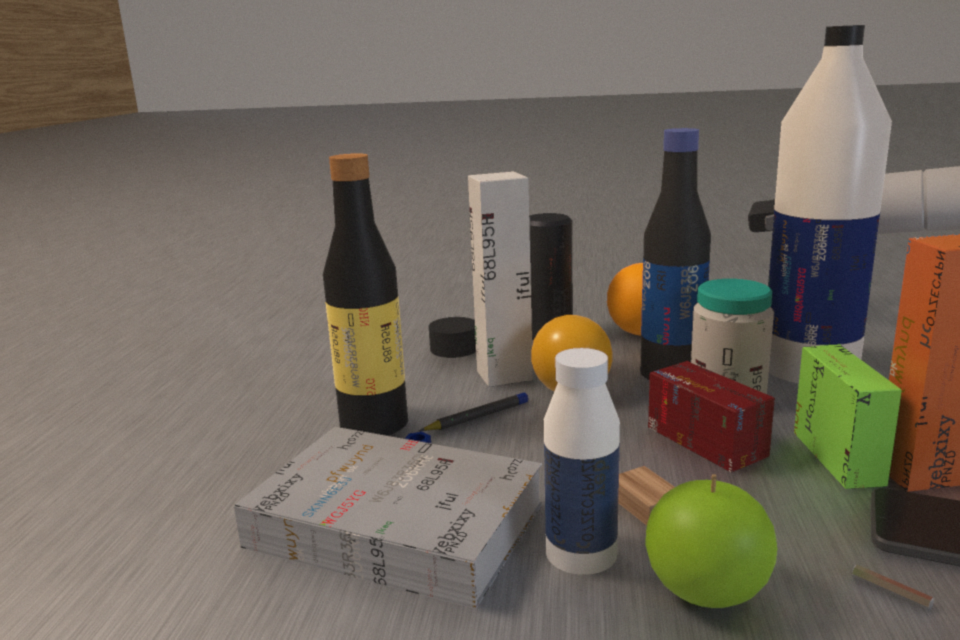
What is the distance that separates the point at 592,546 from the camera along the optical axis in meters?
0.468

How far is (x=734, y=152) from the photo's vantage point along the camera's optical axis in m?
2.195

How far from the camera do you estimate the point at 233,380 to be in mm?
786

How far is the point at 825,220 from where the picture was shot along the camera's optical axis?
0.667 meters

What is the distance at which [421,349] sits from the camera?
2.775 ft

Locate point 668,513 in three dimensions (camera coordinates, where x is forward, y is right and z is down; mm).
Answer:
(433, 105, 108)

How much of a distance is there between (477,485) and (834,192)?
0.398 m

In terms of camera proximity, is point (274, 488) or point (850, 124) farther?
point (850, 124)

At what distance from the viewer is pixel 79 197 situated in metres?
1.934

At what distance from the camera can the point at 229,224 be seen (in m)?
1.536

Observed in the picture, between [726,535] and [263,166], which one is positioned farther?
[263,166]

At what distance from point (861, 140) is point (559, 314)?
1.090 feet

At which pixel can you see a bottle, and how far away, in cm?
[581,466], 45.0 cm

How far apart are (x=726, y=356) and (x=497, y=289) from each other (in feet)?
0.686

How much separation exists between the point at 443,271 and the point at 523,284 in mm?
433

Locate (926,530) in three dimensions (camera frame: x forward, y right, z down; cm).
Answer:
(48.8, 28.1, 13.2)

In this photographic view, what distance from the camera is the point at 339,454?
1.849 ft

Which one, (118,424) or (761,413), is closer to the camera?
(761,413)
